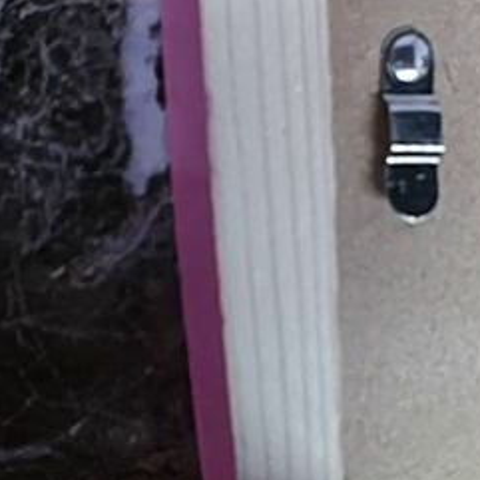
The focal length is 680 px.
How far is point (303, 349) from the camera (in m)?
0.078
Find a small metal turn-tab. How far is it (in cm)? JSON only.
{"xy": [415, 122], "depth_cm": 9.1}
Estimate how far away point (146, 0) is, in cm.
8.3
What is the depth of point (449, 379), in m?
0.100
